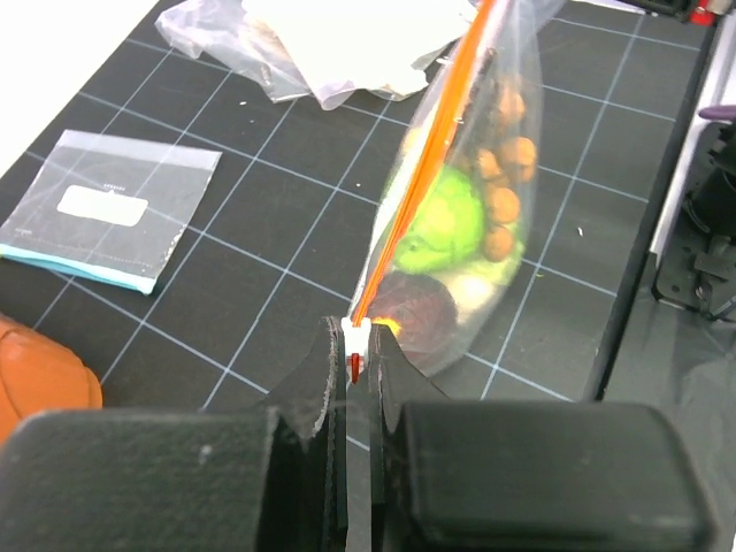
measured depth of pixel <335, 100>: 48 centimetres
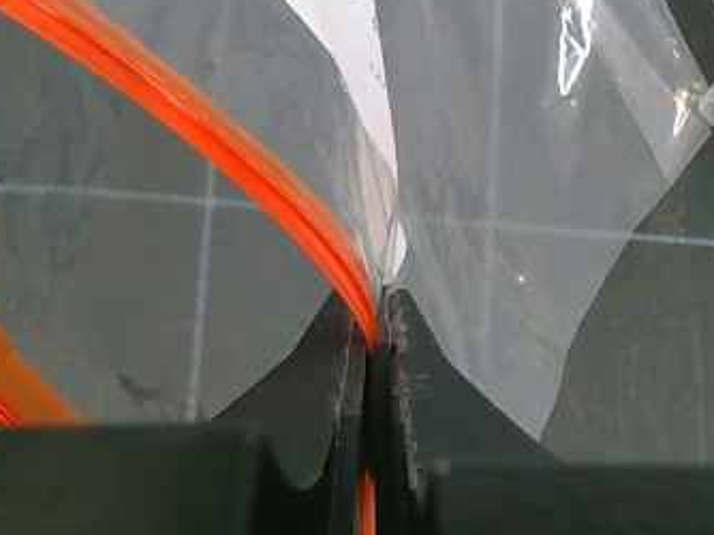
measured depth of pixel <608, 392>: 32 centimetres
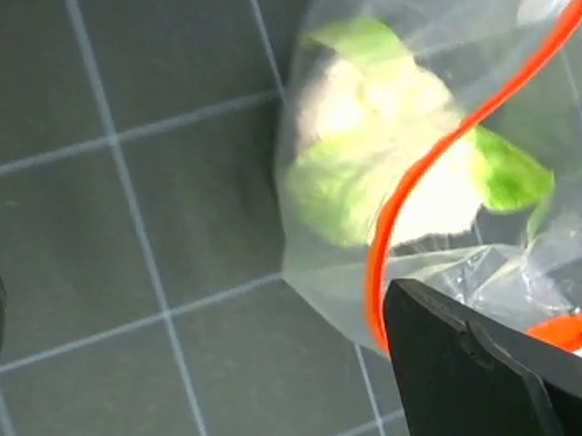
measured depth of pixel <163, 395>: 38 centimetres
